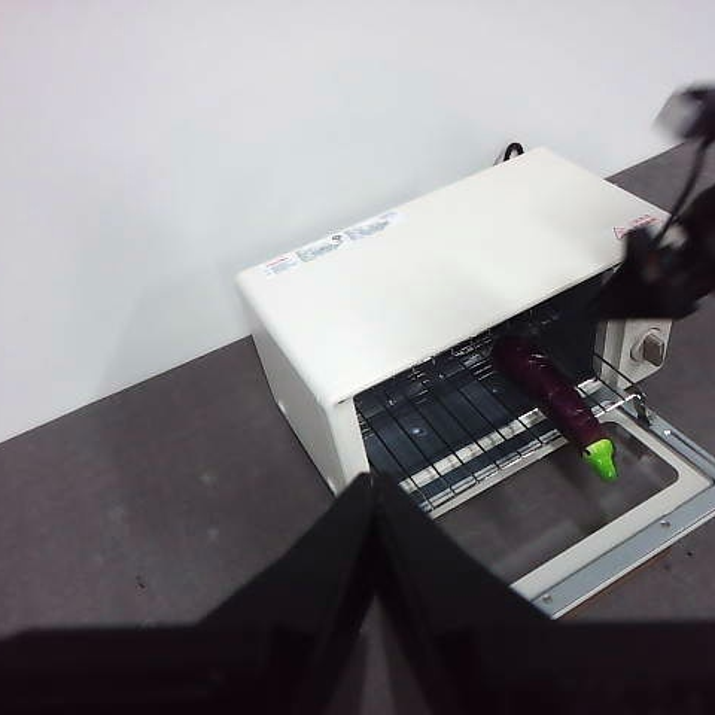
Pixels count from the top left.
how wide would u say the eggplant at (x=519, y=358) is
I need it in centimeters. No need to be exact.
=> Just about 3 centimeters.
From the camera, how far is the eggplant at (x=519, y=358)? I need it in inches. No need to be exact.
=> Looks like 25 inches.
